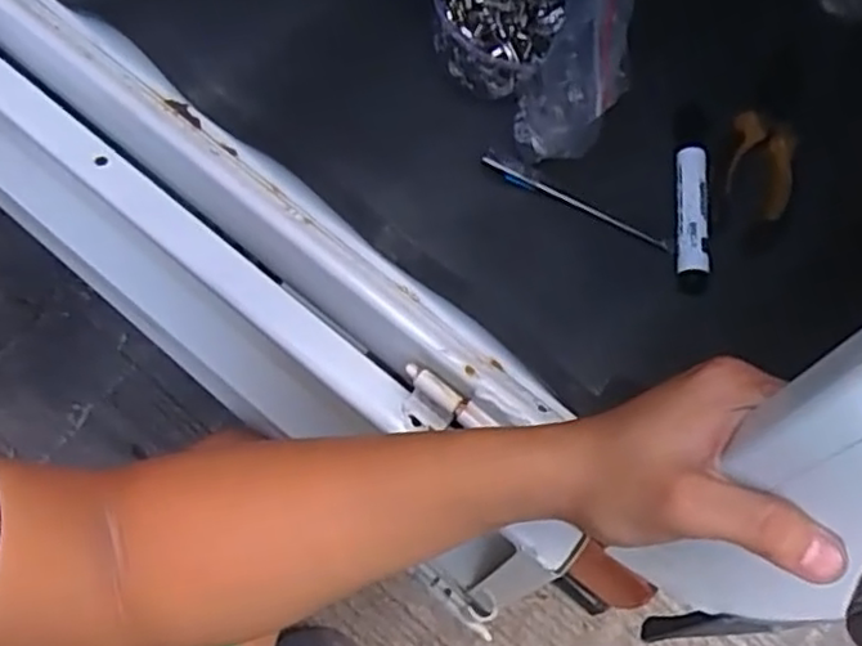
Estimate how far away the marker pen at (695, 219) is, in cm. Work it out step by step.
Edge pixels: (692, 145), (692, 293)
Actual size across the view ~ 8.7 cm
Size in pixels = 293 - 145 = 148 px
Focal length ~ 800 px
Depth = focal length * actual size / size in pixels = 800 * 8.7 / 148 = 47.0 cm
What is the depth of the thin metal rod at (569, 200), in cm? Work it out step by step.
Edge pixels: (483, 154), (665, 251)
Actual size across the view ~ 12.2 cm
Size in pixels = sqrt((665 - 483)**2 + (251 - 154)**2) = 206 px
Depth = focal length * actual size / size in pixels = 800 * 12.2 / 206 = 47.4 cm
